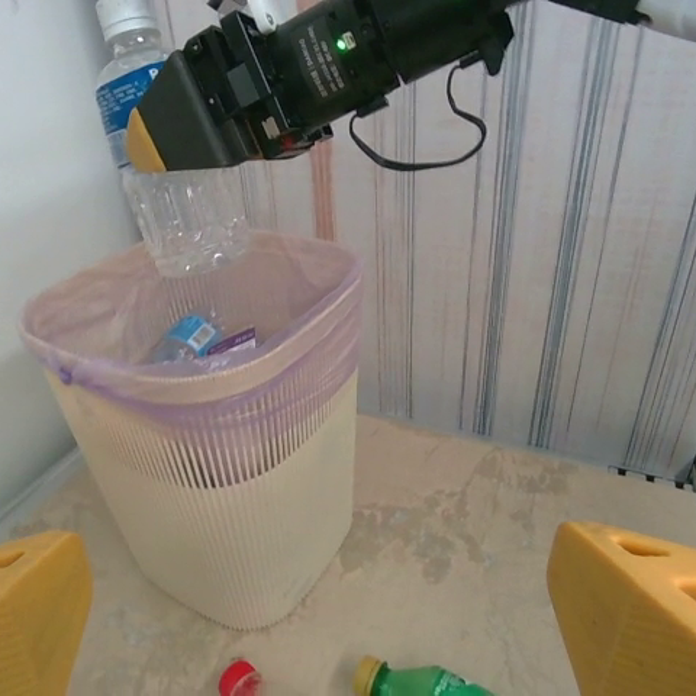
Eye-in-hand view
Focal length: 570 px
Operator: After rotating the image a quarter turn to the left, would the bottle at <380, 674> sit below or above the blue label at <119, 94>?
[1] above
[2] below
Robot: [1]
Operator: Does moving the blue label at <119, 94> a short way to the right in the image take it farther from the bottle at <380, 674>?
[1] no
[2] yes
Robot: [1]
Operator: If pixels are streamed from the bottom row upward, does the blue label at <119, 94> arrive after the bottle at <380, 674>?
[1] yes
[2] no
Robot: [1]
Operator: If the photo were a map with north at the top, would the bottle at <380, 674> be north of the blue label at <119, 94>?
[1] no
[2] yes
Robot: [1]
